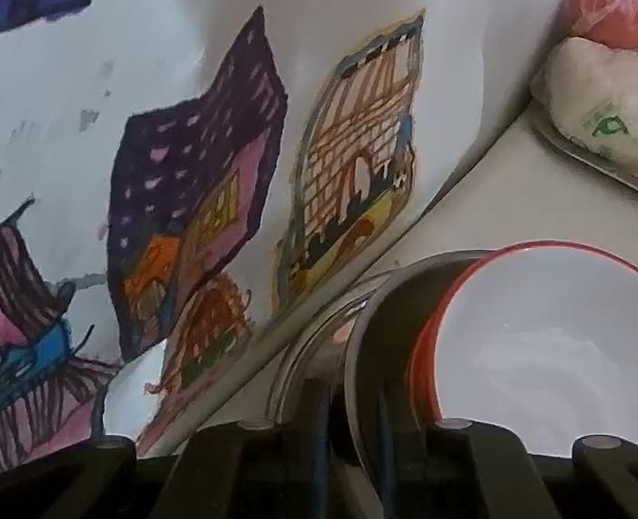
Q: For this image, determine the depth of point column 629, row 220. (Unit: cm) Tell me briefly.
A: Seen from the camera, point column 629, row 220 lies at a depth of 36.6 centimeters.
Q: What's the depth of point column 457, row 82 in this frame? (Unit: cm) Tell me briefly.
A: The distance from the camera to point column 457, row 82 is 25.7 centimeters.
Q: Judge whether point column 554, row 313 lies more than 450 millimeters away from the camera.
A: no
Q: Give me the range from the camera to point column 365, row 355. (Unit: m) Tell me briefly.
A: Point column 365, row 355 has a depth from the camera of 0.167 meters.
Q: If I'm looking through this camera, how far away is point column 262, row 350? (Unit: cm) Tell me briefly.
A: Relative to the camera, point column 262, row 350 sits at a depth of 21.1 centimeters.
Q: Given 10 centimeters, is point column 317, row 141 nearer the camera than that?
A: no
